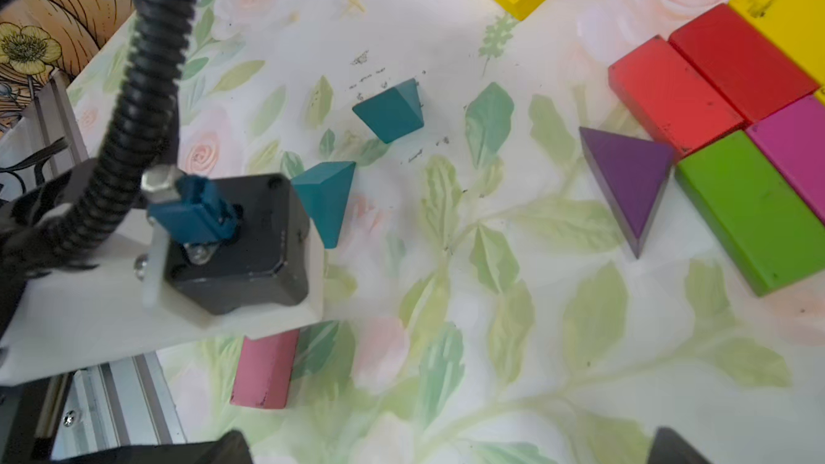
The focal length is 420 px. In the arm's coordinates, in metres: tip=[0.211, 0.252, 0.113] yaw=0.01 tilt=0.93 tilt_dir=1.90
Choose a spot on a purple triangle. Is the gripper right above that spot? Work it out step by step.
Purple triangle: pixel (628, 176)
Where the gripper would land: (541, 426)
Offset right in the image ≈ 0.050 m
Offset up in the image ≈ 0.092 m
Image right, in the arm's axes = (cos(yaw), sin(yaw)) = (cos(0.01), sin(0.01)) = (1.000, 0.010)
Image up, in the arm's axes = (-sin(yaw), cos(yaw)) = (-0.010, 1.000)
Move = offset right × image right + offset up × image up = 0.050 × (1.000, 0.010) + 0.092 × (-0.010, 1.000) = (0.049, 0.092) m
New position = tip + move = (0.211, 0.252) + (0.049, 0.092) = (0.260, 0.344) m
Distance to move = √(0.049² + 0.092²) = 0.104 m
Lined up (within 0.02 m)? 0.104 ≥ 0.02, so no
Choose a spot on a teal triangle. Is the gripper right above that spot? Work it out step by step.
Teal triangle: pixel (330, 202)
Where the gripper would land: (541, 426)
Offset right in the image ≈ -0.115 m
Offset up in the image ≈ 0.112 m
Image right, in the arm's axes = (cos(yaw), sin(yaw)) = (cos(0.01), sin(0.01)) = (1.000, 0.010)
Image up, in the arm's axes = (-sin(yaw), cos(yaw)) = (-0.010, 1.000)
Move = offset right × image right + offset up × image up = -0.115 × (1.000, 0.010) + 0.112 × (-0.010, 1.000) = (-0.116, 0.111) m
New position = tip + move = (0.211, 0.252) + (-0.116, 0.111) = (0.095, 0.363) m
Distance to move = √((-0.116)² + 0.111²) = 0.161 m
Lined up (within 0.02 m)? 0.161 ≥ 0.02, so no
